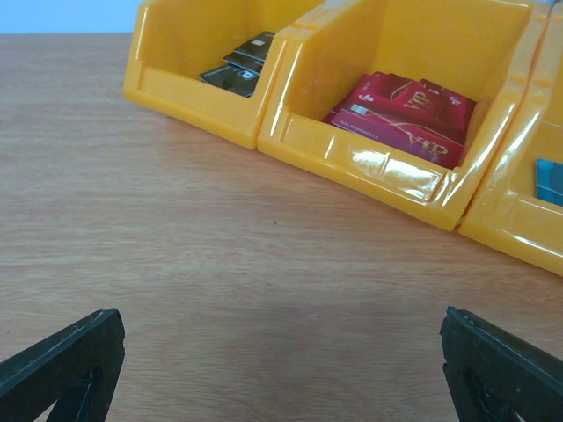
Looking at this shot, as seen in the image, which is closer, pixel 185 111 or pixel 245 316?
pixel 245 316

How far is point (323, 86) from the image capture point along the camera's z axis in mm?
235

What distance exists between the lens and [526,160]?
237 mm

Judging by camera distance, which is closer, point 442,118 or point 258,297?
point 258,297

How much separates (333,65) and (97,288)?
0.656ft

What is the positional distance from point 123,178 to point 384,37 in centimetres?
23.4

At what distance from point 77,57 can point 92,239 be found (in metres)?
0.26

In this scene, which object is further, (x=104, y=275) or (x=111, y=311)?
(x=104, y=275)

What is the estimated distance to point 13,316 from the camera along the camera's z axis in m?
0.17

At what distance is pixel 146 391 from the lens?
0.15 metres

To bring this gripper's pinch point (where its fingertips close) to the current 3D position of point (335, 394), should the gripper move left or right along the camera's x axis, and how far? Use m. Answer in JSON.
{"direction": "right", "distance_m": 0.023}

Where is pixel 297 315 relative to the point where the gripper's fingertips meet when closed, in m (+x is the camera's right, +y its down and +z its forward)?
(0.008, 0.018, 0.072)

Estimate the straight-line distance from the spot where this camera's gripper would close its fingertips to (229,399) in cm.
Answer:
7.0

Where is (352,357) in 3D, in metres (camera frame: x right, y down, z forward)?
(0.033, 0.067, 0.154)

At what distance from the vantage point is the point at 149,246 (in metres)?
0.20

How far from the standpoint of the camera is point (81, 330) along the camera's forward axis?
0.257ft

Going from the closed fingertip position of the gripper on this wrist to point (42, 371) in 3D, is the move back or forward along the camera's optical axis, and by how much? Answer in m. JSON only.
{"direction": "back", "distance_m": 0.030}

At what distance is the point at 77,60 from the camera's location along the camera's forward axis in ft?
1.16

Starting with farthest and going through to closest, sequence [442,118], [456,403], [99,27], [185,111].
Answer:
[99,27]
[442,118]
[185,111]
[456,403]

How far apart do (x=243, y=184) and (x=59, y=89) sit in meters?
0.22

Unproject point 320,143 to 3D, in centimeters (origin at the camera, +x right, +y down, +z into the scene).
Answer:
(2.4, -3.7, 19.6)

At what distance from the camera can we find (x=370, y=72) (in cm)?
30.2

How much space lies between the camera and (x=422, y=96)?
0.889 ft

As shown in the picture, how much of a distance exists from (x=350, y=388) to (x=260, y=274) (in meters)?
0.07

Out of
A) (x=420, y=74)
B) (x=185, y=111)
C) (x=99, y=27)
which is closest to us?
(x=185, y=111)

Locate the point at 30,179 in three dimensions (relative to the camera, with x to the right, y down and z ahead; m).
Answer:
(-0.170, -0.020, 0.234)
